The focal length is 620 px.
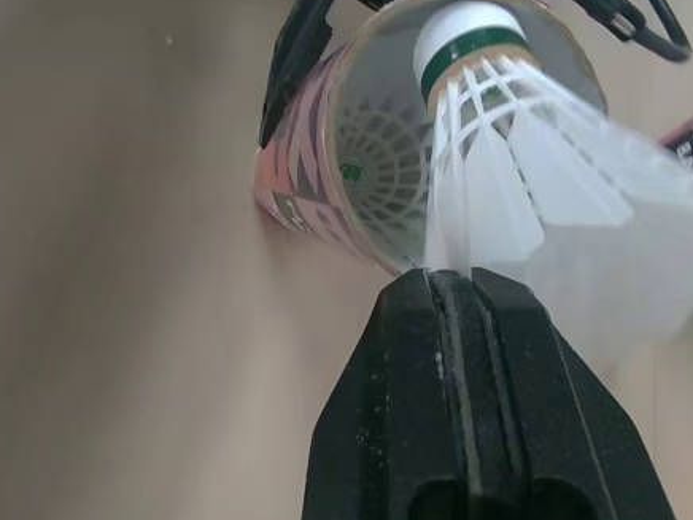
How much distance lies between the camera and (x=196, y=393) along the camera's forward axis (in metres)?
0.23

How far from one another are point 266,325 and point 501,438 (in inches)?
7.50

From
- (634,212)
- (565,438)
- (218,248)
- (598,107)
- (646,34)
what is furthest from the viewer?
(218,248)

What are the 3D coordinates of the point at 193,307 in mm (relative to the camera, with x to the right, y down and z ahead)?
(-56, 17, 236)

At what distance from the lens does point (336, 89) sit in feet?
0.44

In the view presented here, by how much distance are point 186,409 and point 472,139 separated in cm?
15.7

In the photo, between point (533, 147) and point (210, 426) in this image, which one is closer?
point (533, 147)

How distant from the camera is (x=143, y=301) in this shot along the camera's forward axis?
0.23 metres

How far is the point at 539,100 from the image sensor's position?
0.10 metres

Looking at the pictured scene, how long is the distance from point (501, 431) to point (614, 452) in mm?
11

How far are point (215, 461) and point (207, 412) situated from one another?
1.7cm

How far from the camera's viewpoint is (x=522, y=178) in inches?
3.95

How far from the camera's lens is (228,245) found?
0.821ft

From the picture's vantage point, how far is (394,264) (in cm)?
13.7

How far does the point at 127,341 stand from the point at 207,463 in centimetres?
5.0

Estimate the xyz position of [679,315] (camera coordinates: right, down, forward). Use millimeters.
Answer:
(60, 10, 108)

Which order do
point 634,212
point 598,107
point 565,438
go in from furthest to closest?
point 598,107
point 634,212
point 565,438

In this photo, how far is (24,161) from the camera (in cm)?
23.1

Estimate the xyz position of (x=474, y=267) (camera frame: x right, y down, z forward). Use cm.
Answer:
(1.9, 0.1, 9.2)

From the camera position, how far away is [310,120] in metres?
0.15

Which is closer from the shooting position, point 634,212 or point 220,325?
point 634,212

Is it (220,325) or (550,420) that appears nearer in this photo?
(550,420)
